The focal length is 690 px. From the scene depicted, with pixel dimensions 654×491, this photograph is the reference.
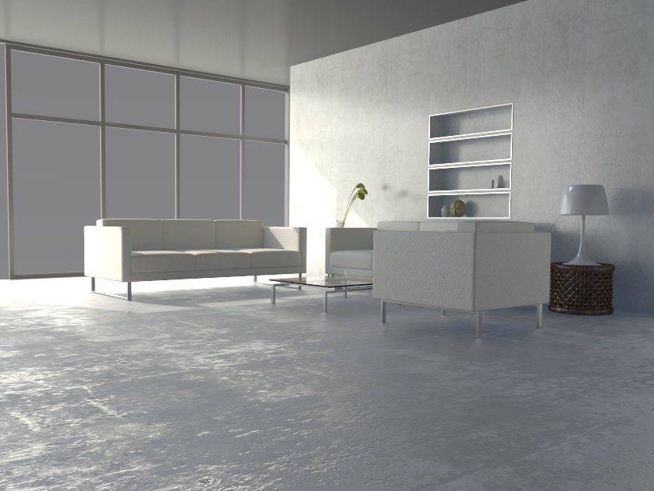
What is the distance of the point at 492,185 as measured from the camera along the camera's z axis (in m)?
6.29

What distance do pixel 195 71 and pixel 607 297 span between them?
5712mm

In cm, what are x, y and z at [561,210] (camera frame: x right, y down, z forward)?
(171, -25, 512)

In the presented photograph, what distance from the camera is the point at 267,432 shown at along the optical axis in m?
2.10

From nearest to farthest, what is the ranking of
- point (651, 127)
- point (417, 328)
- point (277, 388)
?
point (277, 388)
point (417, 328)
point (651, 127)

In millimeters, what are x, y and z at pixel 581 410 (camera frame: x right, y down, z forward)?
(881, 572, 2415)

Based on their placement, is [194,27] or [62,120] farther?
[62,120]

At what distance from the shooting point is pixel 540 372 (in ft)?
9.90

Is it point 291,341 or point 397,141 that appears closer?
point 291,341

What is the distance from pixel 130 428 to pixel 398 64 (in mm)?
5591

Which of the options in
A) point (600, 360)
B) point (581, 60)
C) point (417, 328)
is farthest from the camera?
point (581, 60)

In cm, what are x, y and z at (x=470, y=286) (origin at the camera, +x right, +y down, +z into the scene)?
(79, 22, 384)

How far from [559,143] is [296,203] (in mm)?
3469

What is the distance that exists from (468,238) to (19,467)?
8.82ft

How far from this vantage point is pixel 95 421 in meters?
2.18

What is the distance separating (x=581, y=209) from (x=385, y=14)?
2561mm

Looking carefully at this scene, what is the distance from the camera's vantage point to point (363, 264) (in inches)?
244

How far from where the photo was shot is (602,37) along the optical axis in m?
5.39

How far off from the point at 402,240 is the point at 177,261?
2279mm

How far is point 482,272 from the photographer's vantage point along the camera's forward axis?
387 cm

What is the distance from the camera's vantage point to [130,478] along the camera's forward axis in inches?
67.0

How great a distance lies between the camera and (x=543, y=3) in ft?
18.9

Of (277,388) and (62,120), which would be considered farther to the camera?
(62,120)
